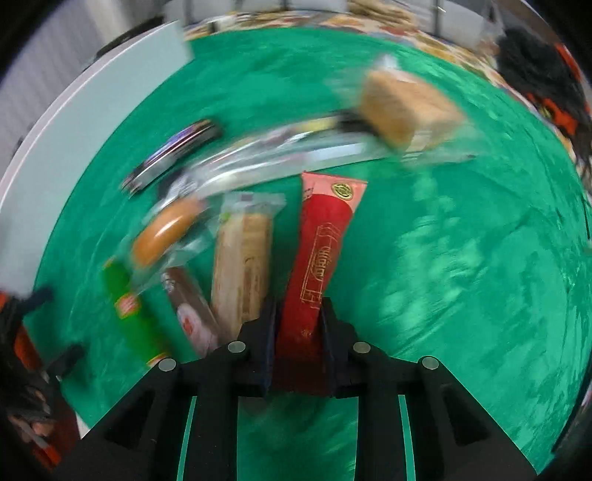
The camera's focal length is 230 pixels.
**What's the z-distance of the spot at column 417, row 191 from the camera, in centimeters? Digits only.**
14.0

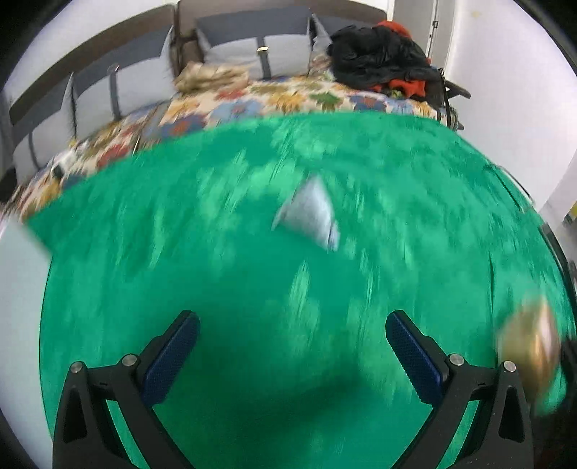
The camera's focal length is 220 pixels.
**What's the z-distance of the spot at column 407, row 92 from the camera, in centimeters? Digits only.**
71.0

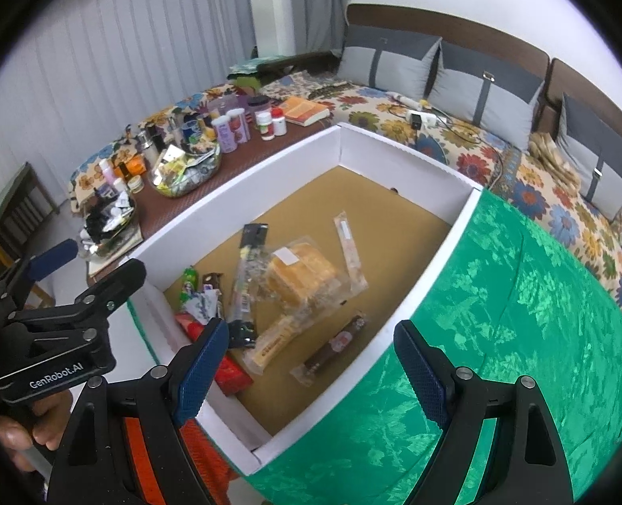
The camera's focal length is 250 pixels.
**What's the z-distance of the spot at column 342, row 368 from the camera, in centimeters? Digits only.**
27.5

